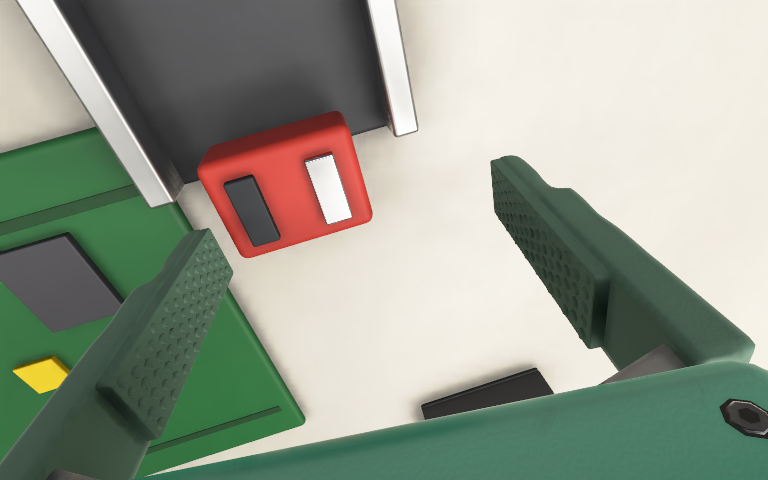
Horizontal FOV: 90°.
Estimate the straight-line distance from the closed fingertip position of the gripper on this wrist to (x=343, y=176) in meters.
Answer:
0.023

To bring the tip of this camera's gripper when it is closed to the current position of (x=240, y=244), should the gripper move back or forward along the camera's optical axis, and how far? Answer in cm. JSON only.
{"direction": "forward", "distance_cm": 2.0}

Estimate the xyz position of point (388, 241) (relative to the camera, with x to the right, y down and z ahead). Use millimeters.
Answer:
(3, 1, 233)

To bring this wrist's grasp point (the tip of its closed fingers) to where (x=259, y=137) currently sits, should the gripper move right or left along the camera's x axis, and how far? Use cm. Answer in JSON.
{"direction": "left", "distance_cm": 4.1}

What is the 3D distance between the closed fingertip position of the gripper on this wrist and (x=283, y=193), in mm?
34

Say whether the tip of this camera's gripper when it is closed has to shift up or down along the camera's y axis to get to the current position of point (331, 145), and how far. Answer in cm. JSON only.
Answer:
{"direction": "up", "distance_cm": 3.0}

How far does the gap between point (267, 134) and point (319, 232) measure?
4.7 cm

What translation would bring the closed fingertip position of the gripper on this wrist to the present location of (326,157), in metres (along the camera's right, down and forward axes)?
(-0.011, -0.024, 0.003)

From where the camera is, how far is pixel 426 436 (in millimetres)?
45

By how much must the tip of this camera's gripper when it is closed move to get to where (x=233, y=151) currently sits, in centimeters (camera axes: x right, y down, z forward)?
(-4.8, -2.7, 0.7)

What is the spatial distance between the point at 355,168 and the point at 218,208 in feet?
0.189

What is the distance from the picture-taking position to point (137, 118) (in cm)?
15.7

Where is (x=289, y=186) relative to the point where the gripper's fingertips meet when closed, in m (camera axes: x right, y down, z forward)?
(-0.027, -0.014, 0.011)

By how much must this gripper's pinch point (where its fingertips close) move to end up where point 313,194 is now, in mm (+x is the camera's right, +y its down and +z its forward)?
(-18, -11, 14)

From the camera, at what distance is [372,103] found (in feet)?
0.597

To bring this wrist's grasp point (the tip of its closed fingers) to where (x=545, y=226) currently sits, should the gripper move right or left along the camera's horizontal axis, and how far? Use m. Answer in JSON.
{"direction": "right", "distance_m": 0.052}

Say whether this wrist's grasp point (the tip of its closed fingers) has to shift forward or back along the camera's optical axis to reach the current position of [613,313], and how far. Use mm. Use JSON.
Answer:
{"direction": "back", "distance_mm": 65}

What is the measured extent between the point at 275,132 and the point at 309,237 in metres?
0.047

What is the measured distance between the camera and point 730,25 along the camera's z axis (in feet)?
0.675

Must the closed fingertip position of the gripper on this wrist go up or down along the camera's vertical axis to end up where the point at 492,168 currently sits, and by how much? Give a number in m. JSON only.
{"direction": "up", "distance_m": 0.018}
